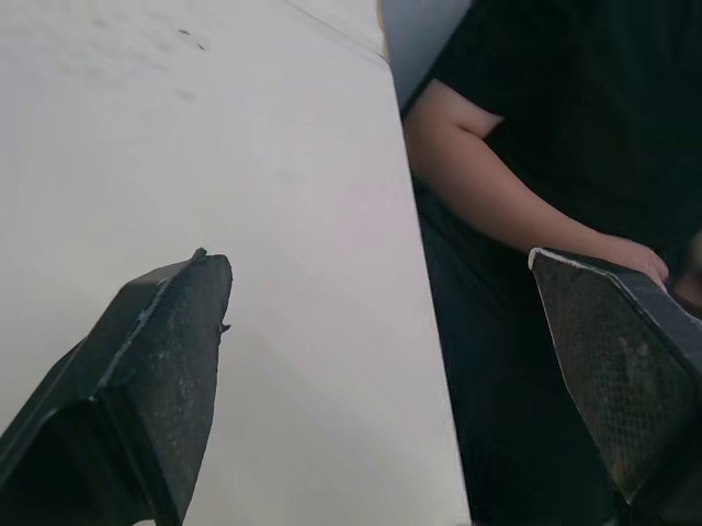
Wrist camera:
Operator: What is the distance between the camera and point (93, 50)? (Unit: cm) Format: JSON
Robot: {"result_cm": 20.1}
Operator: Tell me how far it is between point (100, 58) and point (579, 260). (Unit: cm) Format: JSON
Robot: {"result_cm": 22.1}
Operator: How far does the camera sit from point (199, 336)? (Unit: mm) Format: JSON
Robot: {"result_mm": 79}
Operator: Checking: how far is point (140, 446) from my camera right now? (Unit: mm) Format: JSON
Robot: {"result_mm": 59}
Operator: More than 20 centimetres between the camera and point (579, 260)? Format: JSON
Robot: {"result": false}
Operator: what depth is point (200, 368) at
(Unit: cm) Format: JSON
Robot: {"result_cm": 7.8}
